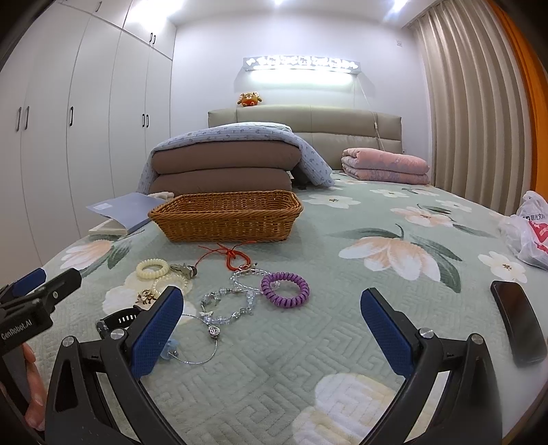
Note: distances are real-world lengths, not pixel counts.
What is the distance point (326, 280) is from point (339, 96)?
2104 millimetres

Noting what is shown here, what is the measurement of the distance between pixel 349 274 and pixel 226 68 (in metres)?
2.288

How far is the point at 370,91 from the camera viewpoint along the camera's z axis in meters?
1.663

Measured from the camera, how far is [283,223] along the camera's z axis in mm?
351

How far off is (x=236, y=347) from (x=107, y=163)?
1.572m

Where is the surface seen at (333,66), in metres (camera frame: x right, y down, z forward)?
(0.600, -1.599, 1.562)

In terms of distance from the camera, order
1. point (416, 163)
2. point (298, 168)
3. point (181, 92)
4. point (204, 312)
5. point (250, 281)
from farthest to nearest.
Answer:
point (181, 92), point (416, 163), point (298, 168), point (250, 281), point (204, 312)

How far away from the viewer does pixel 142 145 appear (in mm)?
1485

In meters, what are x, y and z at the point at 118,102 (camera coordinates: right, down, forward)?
(-1.170, -0.952, 1.049)

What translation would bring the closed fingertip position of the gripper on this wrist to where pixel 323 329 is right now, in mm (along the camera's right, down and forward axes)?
(47, 60, 51)

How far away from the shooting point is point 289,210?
0.335m

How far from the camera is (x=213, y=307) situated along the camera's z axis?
0.215m

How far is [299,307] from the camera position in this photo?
0.698 ft

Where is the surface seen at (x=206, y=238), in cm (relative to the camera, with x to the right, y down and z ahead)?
(-12.3, 1.9, 37.2)

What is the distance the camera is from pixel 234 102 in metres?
1.815

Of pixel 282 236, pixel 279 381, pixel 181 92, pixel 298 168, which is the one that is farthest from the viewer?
pixel 181 92

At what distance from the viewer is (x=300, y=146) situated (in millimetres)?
791

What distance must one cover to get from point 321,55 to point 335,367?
2383 millimetres

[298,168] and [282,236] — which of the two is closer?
[282,236]

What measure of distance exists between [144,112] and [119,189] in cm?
76.0

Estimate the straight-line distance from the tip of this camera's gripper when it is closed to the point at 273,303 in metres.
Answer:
0.101

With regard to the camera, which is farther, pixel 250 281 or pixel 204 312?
pixel 250 281

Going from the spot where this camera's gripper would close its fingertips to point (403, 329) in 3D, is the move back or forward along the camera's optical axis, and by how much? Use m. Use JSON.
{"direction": "back", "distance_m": 0.064}

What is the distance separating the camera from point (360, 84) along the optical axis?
1651mm

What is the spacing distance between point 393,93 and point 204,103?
199.8cm

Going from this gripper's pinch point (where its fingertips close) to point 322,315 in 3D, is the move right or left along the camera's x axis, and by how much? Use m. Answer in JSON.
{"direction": "right", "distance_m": 0.050}
